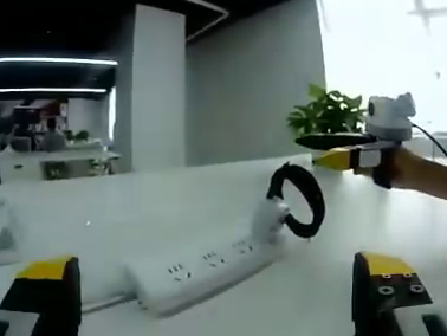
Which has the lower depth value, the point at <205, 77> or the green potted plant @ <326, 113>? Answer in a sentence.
It's the green potted plant @ <326, 113>.

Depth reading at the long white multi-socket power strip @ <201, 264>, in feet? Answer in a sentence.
Its depth is about 0.8 ft.

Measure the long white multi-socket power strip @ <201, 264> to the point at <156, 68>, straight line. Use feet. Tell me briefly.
Close to 9.6 ft.

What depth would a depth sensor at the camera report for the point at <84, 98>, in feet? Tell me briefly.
Estimated at 13.6 ft.

